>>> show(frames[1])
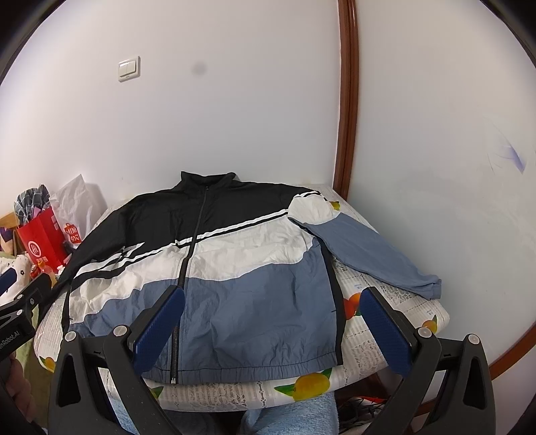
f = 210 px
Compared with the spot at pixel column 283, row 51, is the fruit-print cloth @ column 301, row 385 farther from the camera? No
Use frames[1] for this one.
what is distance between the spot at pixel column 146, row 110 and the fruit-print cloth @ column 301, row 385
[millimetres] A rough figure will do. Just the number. 862
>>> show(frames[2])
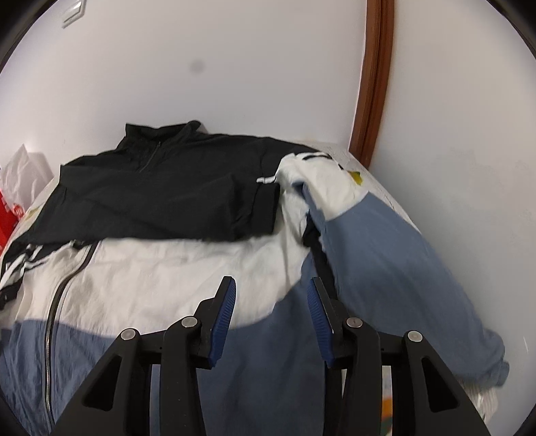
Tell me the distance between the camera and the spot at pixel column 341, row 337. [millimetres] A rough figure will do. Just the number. 68
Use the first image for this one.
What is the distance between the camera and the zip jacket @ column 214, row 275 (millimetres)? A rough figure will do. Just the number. 394
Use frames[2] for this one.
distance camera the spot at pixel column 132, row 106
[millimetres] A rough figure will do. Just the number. 398
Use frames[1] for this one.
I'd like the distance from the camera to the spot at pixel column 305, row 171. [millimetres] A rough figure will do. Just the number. 811
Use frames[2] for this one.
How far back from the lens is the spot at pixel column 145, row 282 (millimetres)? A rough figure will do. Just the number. 189
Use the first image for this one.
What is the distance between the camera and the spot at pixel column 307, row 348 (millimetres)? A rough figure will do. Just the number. 260
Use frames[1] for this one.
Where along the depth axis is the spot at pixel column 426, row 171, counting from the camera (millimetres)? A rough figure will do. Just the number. 420
